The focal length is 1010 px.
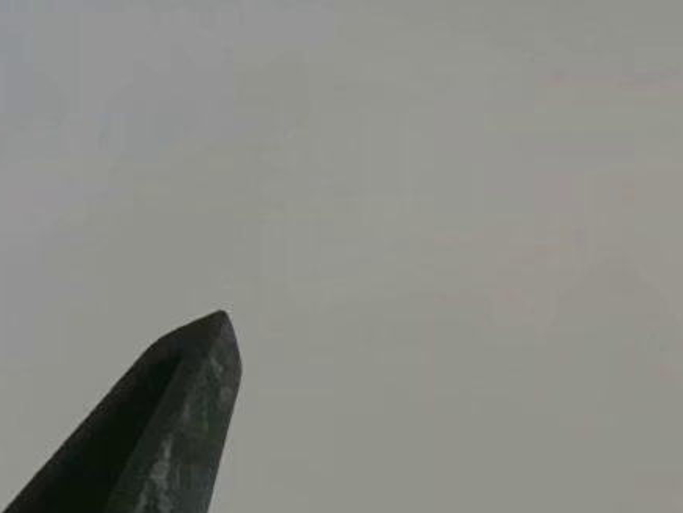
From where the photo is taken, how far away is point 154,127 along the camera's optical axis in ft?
1.190

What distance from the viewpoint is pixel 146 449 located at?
0.098 m

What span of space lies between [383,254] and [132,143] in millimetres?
119

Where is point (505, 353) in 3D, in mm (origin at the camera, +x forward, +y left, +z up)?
(237, -39, -23)

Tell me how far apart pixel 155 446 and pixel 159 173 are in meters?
0.250

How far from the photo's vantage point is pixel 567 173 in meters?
0.280

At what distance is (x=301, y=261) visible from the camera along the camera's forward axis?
0.286 metres

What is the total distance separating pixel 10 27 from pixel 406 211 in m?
0.238

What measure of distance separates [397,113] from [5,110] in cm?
15.6

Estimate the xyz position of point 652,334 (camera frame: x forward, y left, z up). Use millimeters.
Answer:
(227, -72, -18)

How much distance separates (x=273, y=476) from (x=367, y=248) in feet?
0.249

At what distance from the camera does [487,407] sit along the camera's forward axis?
0.226 meters

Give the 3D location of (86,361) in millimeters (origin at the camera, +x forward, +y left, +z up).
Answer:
(281, 65, -29)

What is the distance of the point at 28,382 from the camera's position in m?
0.283

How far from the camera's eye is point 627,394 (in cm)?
21.6

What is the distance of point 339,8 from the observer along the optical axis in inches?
15.35

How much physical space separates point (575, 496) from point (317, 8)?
0.804 ft

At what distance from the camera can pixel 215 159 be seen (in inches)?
13.26
